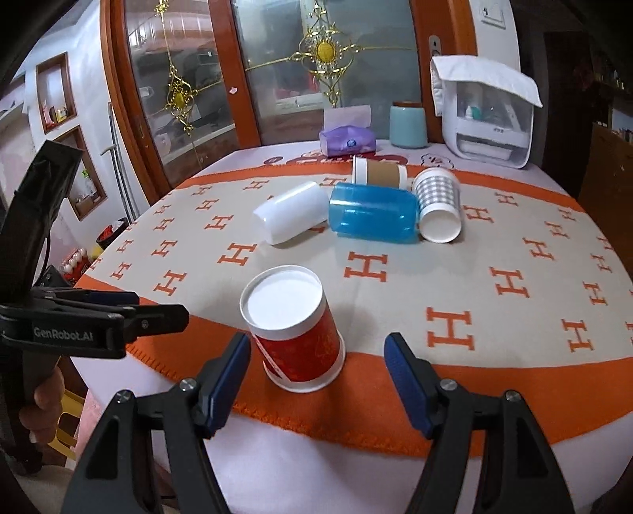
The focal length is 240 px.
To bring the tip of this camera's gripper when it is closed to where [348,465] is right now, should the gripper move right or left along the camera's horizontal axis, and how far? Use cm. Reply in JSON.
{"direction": "right", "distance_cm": 2.0}

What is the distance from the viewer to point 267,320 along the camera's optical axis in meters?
0.14

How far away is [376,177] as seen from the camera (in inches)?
13.08

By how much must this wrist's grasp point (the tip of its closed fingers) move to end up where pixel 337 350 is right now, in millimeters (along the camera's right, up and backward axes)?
(14, -21, -44)

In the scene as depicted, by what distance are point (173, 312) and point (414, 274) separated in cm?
22.8

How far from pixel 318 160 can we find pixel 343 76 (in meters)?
0.37

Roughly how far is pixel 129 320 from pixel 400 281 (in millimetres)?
236

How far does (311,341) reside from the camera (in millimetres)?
141

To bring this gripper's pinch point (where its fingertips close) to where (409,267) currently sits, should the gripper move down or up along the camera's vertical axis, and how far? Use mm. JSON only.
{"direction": "up", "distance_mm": 42}

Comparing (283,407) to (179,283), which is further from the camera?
(179,283)

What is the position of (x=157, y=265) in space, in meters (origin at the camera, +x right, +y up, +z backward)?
(-0.259, 0.011, -0.332)

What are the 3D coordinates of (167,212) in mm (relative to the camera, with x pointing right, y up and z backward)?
(-366, 146, -497)

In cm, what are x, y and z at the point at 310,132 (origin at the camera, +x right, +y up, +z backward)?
(-2.4, 50.7, -77.4)

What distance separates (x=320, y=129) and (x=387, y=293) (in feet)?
2.46

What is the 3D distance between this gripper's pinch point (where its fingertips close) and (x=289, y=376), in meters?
0.05

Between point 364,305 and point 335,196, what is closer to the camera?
point 364,305

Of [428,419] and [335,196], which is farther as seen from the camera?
[335,196]

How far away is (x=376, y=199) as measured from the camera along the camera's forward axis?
0.27m

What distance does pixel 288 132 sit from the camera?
78.9 cm

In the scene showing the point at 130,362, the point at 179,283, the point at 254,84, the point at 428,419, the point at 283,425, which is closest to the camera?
the point at 428,419

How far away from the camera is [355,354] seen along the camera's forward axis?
19.1 cm

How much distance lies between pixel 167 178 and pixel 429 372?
58.71 inches

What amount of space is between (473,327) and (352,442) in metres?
0.14

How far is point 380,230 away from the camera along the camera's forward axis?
0.28 meters

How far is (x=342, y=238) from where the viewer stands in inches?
12.17

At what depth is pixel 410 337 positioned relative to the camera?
193 millimetres

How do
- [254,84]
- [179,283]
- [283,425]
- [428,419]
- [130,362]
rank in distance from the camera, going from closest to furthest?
[428,419], [283,425], [130,362], [179,283], [254,84]
